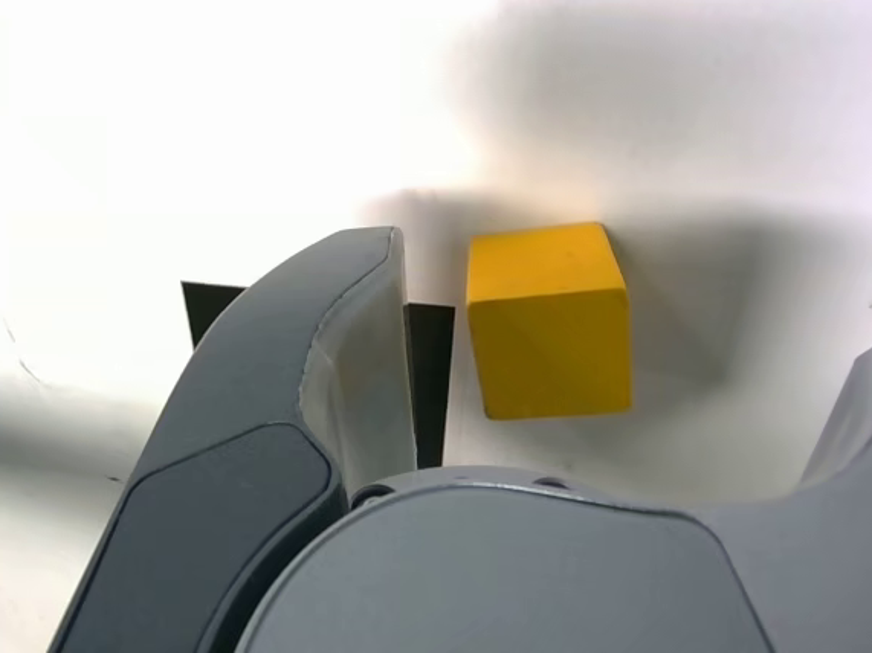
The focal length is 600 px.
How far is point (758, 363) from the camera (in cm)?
19.4
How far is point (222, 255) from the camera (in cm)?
20.3
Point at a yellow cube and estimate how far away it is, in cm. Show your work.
Location: (547, 293)
Edges: (470, 328), (629, 315)
Apparent span = sqrt((629 - 470)^2 + (328 - 315)^2) = 160 px
Actual span: about 3.8 cm
Distance = focal length * actual span / apparent span = 600 * 3.8 / 160 = 14.2 cm
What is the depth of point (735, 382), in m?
0.199
